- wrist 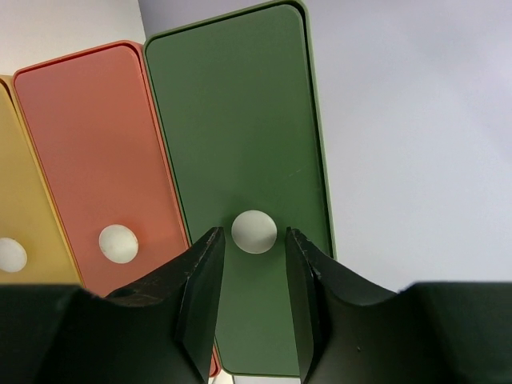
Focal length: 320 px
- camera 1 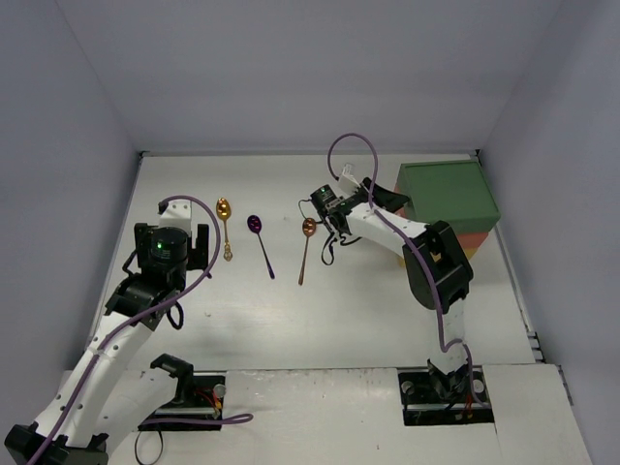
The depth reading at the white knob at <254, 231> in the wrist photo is 152 millimetres.
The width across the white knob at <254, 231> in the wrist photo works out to 22 millimetres.
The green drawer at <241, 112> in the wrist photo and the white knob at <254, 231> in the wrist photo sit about 56 millimetres from each other.
